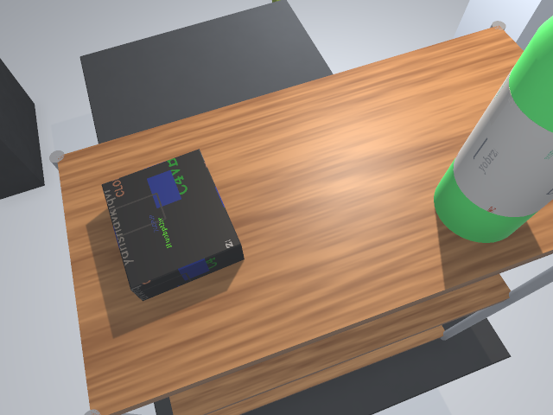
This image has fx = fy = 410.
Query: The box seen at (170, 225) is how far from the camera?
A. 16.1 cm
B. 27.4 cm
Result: B
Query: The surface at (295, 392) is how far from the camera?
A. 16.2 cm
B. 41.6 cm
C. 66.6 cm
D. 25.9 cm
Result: C
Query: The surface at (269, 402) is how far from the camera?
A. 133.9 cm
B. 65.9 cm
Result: B
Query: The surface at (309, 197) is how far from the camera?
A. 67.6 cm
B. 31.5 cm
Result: B
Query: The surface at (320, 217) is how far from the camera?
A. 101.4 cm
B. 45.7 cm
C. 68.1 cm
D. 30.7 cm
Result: D
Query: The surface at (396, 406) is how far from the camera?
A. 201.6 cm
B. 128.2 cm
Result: B
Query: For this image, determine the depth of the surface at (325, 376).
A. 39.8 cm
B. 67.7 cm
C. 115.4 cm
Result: B
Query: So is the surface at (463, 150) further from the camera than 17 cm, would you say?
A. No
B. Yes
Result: B
